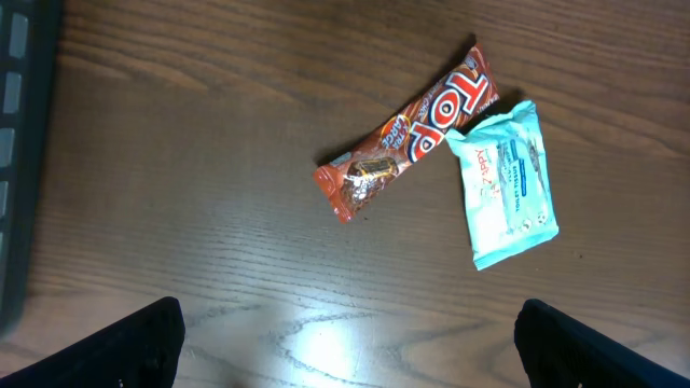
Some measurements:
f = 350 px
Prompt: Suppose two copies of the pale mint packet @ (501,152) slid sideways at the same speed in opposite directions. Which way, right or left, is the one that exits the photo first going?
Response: right

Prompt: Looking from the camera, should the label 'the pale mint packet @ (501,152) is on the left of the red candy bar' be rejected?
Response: yes

